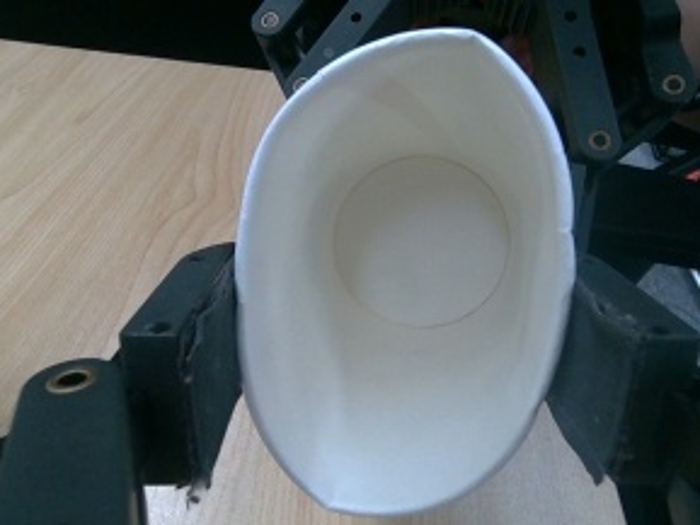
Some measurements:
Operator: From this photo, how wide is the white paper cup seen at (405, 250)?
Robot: About 5.8 cm across.
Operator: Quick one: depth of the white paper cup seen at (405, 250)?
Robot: Maybe 12.9 cm.
